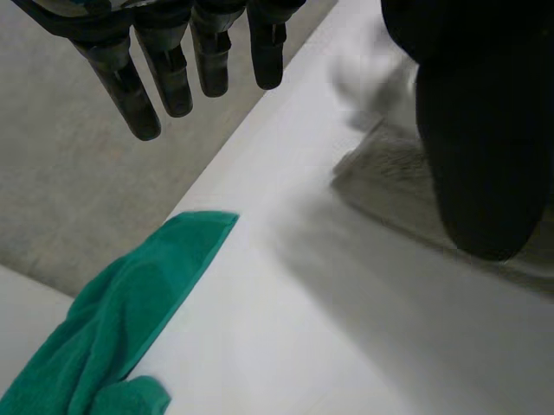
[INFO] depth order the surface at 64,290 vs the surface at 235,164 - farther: the surface at 64,290
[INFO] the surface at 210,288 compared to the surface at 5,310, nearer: the surface at 210,288
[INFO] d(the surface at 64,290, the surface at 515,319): 710mm
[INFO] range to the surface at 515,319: 117mm
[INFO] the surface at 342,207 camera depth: 224mm
